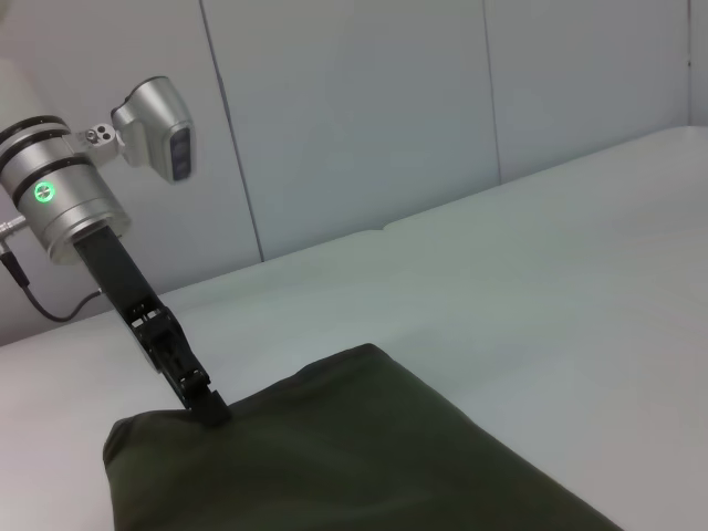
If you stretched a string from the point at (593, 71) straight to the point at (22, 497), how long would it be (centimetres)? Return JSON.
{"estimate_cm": 95.2}
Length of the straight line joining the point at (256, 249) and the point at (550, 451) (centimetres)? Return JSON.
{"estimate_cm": 55.8}
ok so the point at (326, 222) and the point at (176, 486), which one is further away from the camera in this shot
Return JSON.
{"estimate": "point at (326, 222)"}
